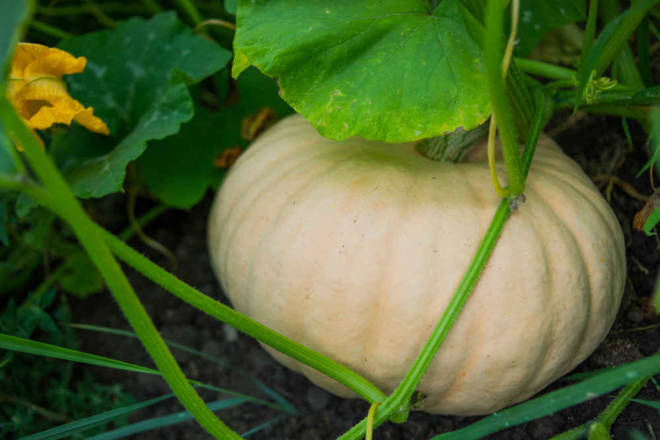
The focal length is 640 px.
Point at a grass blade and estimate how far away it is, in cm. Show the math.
Location: (204, 355)
Endpoints: (71, 324), (299, 413)
Apparent size = √((299 - 71)² + (413 - 324)²) = 245 px
True size ≈ 23.6 cm
Depth = focal length · true size / apparent size = 640 · 23.6 / 245 = 61.6 cm
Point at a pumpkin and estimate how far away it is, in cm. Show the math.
Location: (409, 260)
Endpoints: (211, 220), (617, 306)
Apparent size = √((617 - 211)² + (306 - 220)²) = 415 px
True size ≈ 33.9 cm
Depth = focal length · true size / apparent size = 640 · 33.9 / 415 = 52.3 cm
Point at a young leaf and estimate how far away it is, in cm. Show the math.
Location: (134, 93)
Endpoints: (74, 190), (179, 22)
Apparent size = √((179 - 74)² + (190 - 22)²) = 198 px
True size ≈ 21.4 cm
Depth = focal length · true size / apparent size = 640 · 21.4 / 198 = 69.2 cm
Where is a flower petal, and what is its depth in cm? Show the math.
Location: (54, 65)
Endpoints: (23, 72), (86, 59)
Apparent size = √((86 - 23)² + (72 - 59)²) = 64 px
True size ≈ 5.6 cm
Depth = focal length · true size / apparent size = 640 · 5.6 / 64 = 56.0 cm
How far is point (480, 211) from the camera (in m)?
0.52
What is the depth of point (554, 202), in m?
0.54
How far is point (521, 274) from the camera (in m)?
0.50
